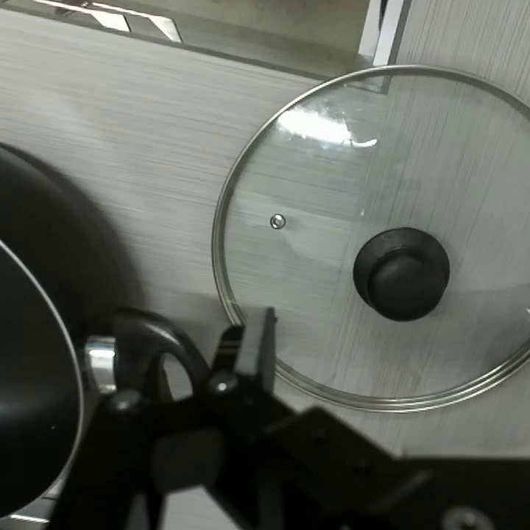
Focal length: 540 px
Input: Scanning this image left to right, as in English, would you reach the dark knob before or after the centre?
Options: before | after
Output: after
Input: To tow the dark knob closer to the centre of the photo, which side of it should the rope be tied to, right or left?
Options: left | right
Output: left
